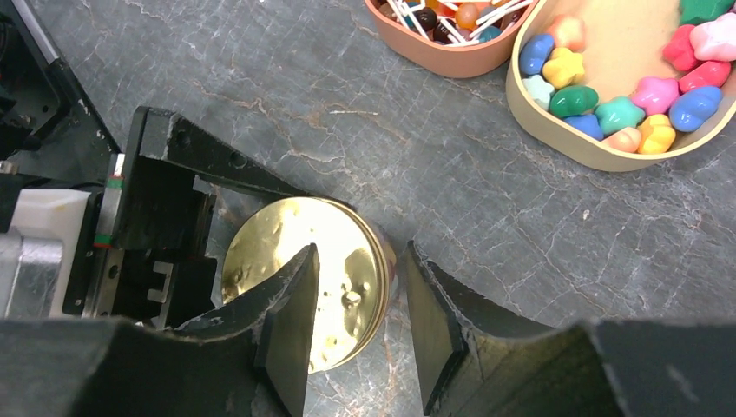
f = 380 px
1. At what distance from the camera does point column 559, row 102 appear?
Roughly 20.5 cm
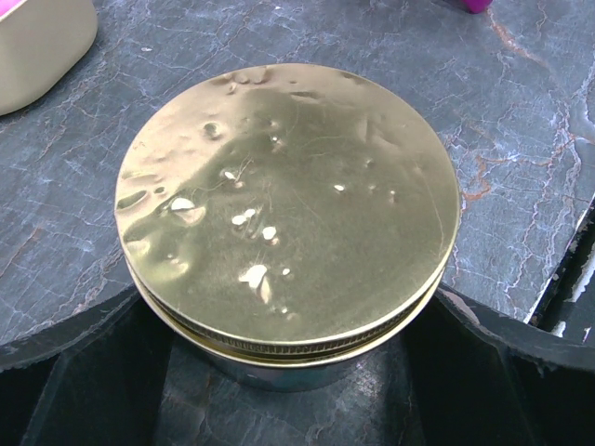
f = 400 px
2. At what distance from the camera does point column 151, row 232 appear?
Roughly 8.6 cm
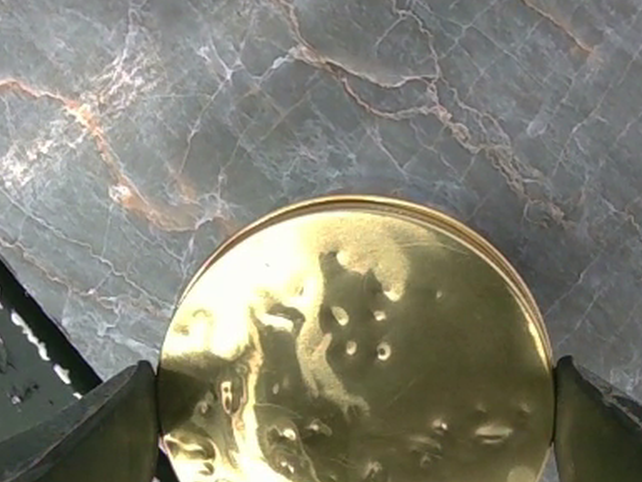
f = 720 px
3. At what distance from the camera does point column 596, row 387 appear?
Roughly 12.3 cm
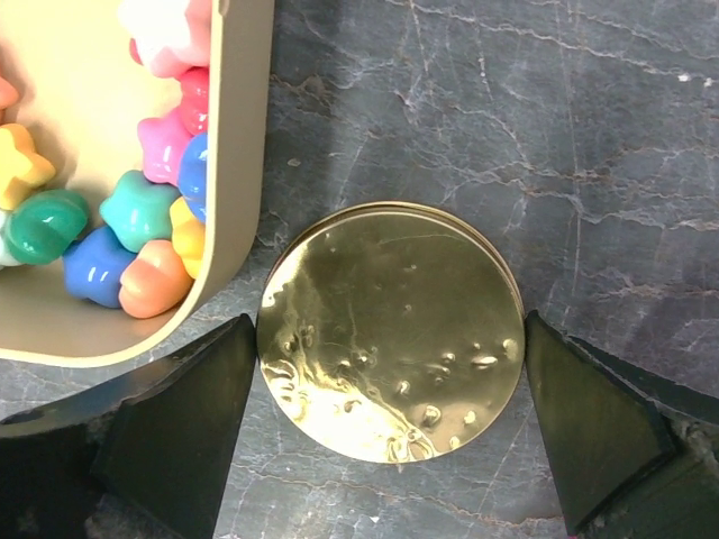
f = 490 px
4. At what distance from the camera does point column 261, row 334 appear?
Roughly 14.8 cm
